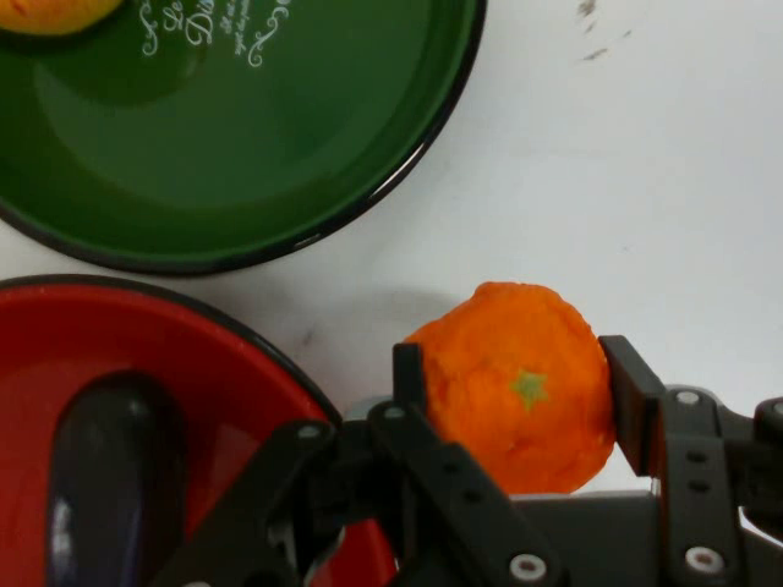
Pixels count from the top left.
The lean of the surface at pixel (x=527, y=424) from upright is 69°.
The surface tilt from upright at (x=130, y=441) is 58°.
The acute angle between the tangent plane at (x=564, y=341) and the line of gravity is 50°.
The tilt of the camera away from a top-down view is 8°.
